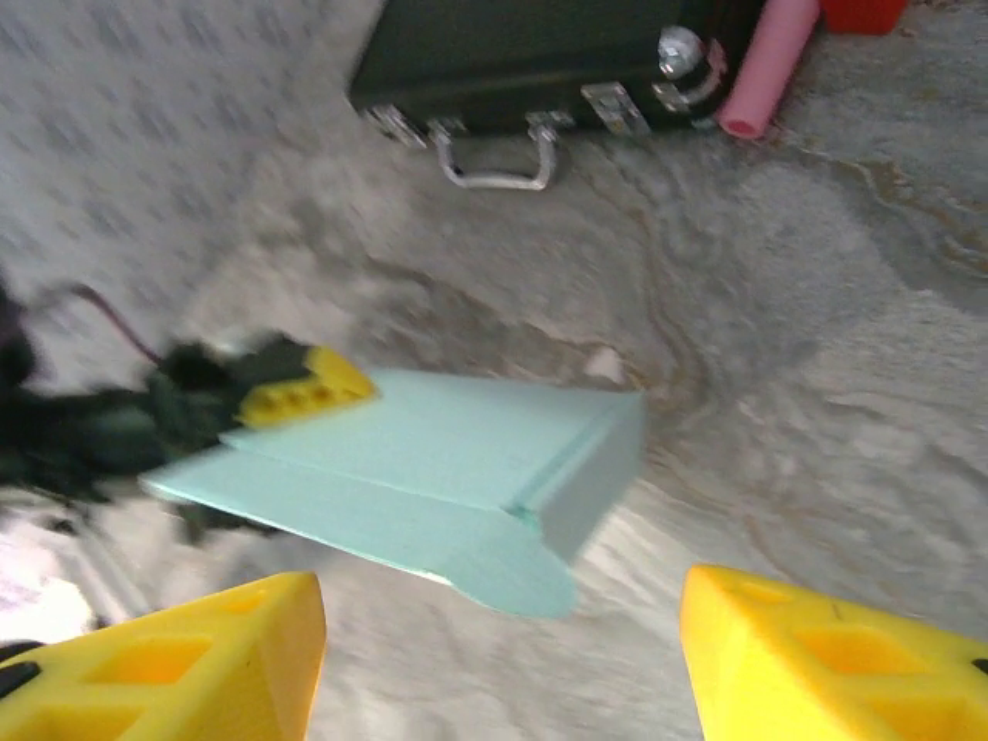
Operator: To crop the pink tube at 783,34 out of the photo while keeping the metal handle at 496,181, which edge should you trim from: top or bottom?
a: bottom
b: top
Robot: b: top
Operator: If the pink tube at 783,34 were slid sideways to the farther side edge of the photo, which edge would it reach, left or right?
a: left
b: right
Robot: a: left
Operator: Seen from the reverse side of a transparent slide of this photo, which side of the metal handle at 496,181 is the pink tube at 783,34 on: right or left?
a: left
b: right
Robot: a: left
